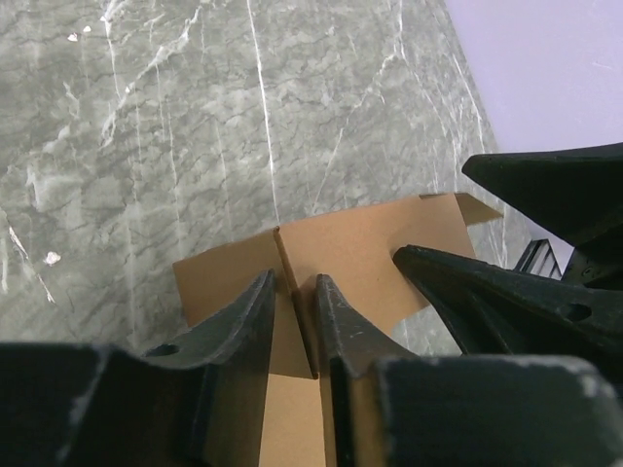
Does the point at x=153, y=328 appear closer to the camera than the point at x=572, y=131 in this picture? Yes
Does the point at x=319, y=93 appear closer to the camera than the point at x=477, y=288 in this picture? No
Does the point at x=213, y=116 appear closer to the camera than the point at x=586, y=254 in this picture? No
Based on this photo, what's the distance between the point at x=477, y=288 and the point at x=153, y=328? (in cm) Approx. 16.4 cm
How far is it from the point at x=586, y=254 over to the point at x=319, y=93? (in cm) Approx. 23.2 cm
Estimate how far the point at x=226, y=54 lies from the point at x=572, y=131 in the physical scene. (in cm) Approx. 52.6 cm
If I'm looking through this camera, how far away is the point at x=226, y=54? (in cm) Approx. 27.2 cm
